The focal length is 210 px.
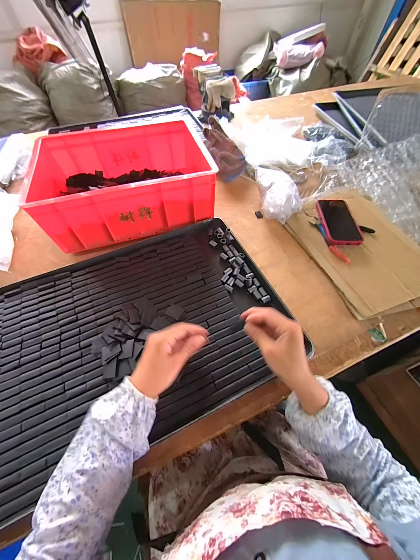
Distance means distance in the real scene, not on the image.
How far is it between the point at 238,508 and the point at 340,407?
0.179 meters

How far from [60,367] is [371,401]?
4.078 ft

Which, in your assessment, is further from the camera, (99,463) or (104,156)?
(104,156)

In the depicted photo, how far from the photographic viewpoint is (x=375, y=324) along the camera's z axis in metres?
0.441

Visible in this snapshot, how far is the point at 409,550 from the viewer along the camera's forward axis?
201mm

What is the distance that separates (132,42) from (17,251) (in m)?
2.522

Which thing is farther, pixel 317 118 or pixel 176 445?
pixel 317 118

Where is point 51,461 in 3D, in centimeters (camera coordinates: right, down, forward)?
(-22.9, 26.1, 30.8)

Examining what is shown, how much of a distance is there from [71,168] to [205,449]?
81.8 centimetres

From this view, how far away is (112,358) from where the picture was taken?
0.373m

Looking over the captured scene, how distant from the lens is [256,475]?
358 millimetres

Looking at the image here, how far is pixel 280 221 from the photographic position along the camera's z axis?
57.9cm

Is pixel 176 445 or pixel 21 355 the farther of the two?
pixel 21 355

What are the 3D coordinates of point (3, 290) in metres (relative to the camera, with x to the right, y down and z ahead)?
(-0.440, 0.022, 0.455)

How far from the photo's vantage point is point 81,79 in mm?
1652

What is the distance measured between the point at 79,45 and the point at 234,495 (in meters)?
2.162

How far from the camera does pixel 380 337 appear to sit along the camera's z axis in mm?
437

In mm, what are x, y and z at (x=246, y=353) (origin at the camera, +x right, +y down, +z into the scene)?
(66, 131, 380)

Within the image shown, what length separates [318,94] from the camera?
115.4cm

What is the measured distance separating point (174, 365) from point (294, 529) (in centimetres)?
20.9

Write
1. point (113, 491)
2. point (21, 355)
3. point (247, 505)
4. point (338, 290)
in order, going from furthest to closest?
point (338, 290) > point (21, 355) > point (113, 491) > point (247, 505)

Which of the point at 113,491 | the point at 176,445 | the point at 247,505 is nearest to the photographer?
the point at 247,505

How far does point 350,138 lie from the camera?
832 mm
